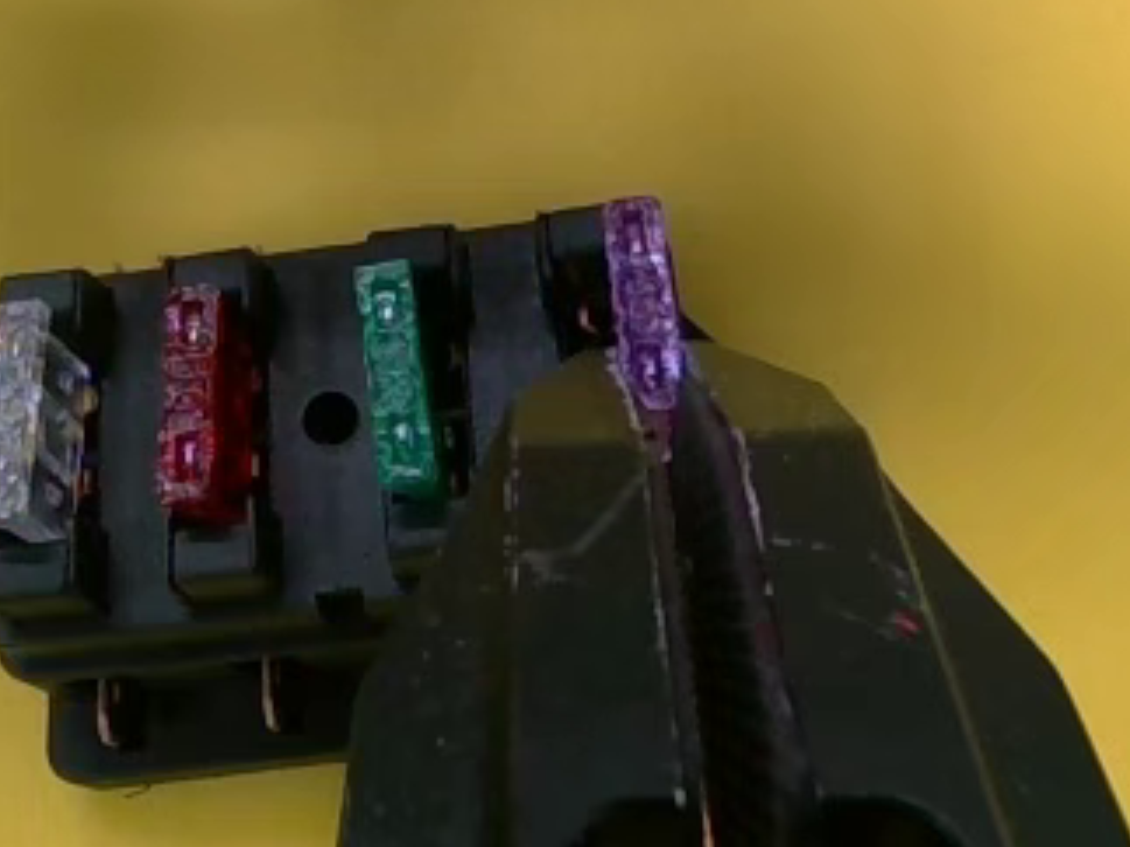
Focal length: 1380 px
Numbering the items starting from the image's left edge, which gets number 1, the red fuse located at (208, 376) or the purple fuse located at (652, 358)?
the red fuse
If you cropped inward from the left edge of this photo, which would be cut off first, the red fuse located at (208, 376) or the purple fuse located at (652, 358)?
the red fuse
